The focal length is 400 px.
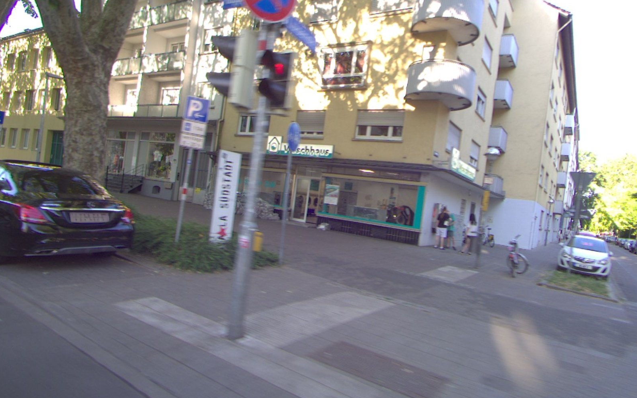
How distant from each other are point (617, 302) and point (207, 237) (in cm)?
963

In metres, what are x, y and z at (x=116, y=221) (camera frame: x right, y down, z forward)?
(-3.12, 0.34, 6.36)

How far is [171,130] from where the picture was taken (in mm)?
25311

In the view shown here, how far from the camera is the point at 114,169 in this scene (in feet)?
110

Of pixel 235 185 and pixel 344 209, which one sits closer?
pixel 235 185

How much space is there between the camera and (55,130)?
3442 centimetres

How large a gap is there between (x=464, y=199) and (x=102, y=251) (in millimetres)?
18002

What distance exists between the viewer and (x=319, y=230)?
58.1 feet

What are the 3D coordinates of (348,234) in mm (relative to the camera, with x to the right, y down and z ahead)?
(1344, 1522, 17519)

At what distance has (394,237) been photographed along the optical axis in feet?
53.6

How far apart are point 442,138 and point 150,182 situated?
61.2 ft

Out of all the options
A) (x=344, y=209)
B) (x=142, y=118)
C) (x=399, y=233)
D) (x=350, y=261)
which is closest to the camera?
(x=350, y=261)

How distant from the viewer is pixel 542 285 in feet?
33.1

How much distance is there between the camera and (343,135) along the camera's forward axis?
60.1 feet

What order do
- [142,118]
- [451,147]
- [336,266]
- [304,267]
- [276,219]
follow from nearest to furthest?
[304,267], [336,266], [451,147], [276,219], [142,118]

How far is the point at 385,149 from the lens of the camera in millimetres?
17021

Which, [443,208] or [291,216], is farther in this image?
[291,216]

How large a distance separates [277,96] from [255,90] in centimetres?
22

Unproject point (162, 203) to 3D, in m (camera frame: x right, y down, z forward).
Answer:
(-8.36, 0.27, 21.95)

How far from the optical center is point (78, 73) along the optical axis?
9.28m

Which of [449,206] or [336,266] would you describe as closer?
[336,266]

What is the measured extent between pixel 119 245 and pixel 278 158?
13121mm

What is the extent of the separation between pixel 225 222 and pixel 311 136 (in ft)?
40.6
